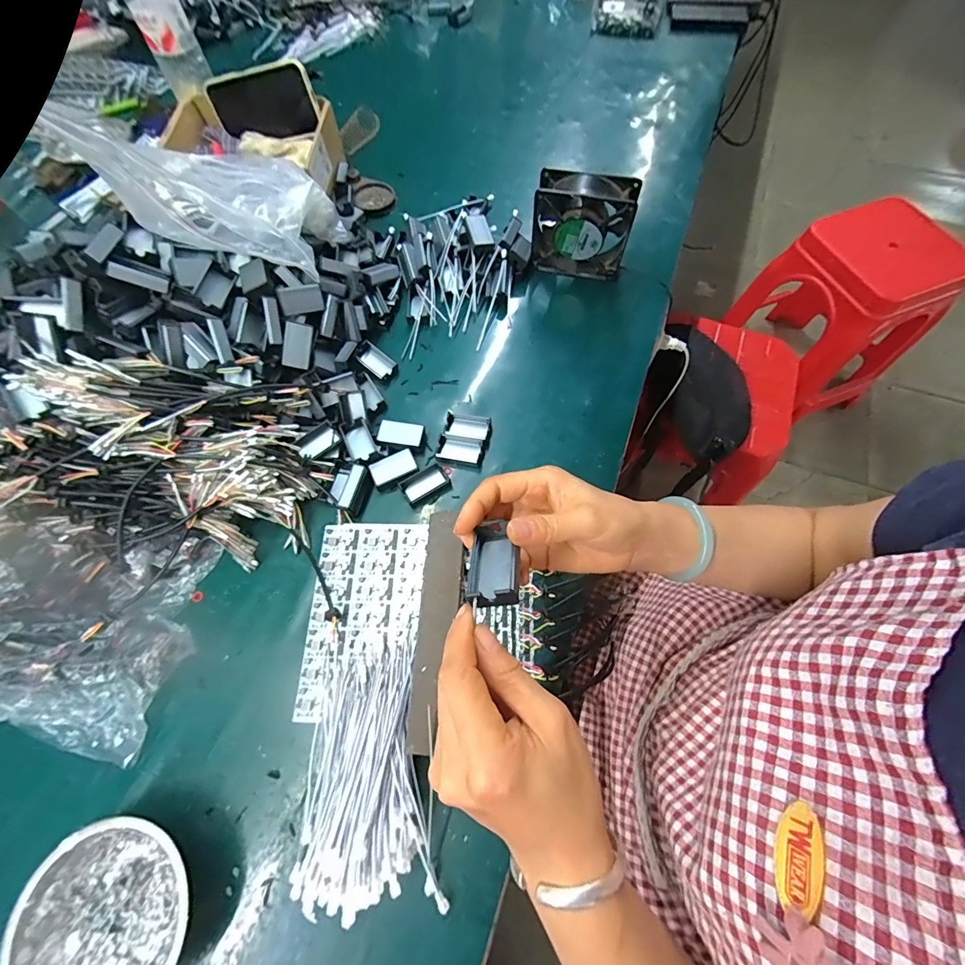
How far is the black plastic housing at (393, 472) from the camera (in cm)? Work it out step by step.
Edges: (372, 479), (415, 459)
Real size parallel to the image plane ≈ 5.4 cm
Size in the image = sqrt((415 - 372)^2 + (479 - 459)^2) = 47 px
Focal length ≈ 420 px
Depth = focal length * real size / size in the image = 420 * 5.4 / 47 = 48.3 cm
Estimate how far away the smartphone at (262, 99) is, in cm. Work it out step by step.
Edges: (208, 99), (315, 99)
Real size parallel to the image plane ≈ 15.1 cm
Size in the image = 315 - 208 = 107 px
Depth = focal length * real size / size in the image = 420 * 15.1 / 107 = 59.3 cm
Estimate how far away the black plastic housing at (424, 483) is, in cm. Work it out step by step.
Edges: (405, 499), (447, 473)
Real size parallel to the image plane ≈ 5.6 cm
Size in the image = sqrt((447 - 405)^2 + (499 - 473)^2) = 49 px
Depth = focal length * real size / size in the image = 420 * 5.6 / 49 = 48.0 cm
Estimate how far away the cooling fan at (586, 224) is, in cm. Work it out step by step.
Edges: (590, 172), (578, 277)
Real size parallel to the image plane ≈ 13.3 cm
Size in the image = sqrt((590 - 578)^2 + (277 - 172)^2) = 106 px
Depth = focal length * real size / size in the image = 420 * 13.3 / 106 = 52.7 cm
